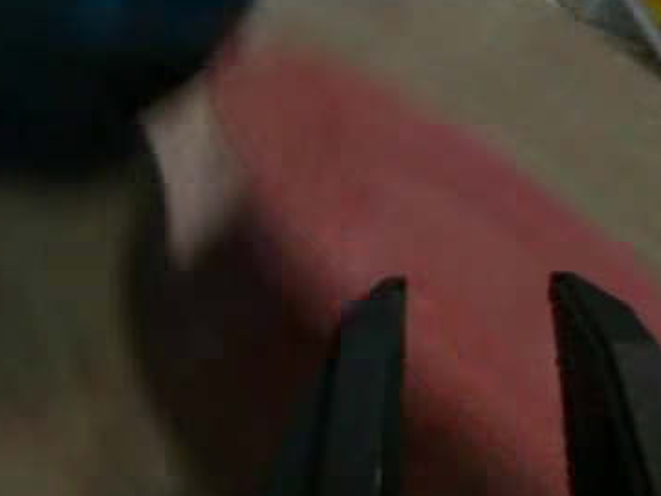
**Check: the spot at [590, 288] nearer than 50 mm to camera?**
nope

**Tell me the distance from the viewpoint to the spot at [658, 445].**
69 mm

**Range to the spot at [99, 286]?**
189 mm

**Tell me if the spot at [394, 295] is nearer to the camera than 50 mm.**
nope

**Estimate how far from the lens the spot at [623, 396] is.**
74 mm

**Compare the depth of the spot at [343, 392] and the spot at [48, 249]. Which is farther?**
the spot at [48, 249]

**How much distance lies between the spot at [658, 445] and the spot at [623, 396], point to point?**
7 mm

